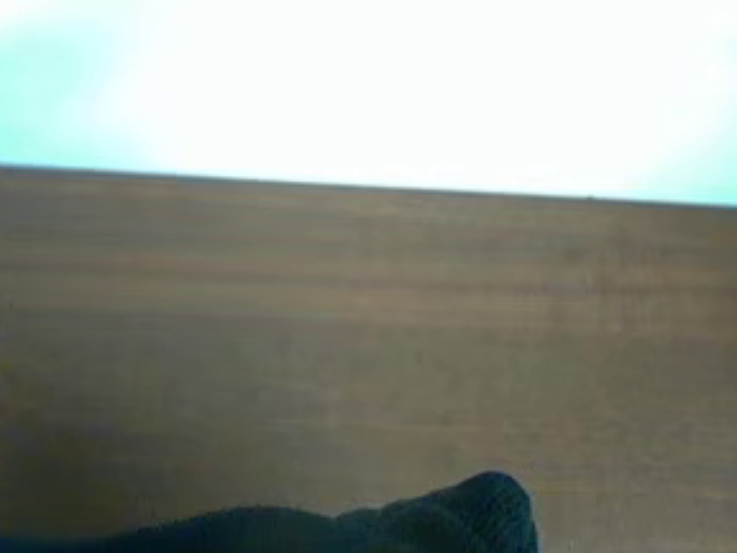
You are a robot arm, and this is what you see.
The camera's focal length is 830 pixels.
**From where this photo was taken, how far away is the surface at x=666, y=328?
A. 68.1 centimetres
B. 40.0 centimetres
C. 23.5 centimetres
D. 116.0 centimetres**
A

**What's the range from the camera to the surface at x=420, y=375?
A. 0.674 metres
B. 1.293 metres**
A

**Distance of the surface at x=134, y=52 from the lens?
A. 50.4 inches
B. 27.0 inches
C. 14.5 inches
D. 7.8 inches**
B

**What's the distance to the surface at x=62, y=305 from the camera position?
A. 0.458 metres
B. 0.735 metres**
B

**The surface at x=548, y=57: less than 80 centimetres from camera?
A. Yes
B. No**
A

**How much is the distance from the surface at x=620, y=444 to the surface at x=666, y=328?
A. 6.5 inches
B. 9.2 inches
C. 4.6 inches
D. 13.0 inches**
C

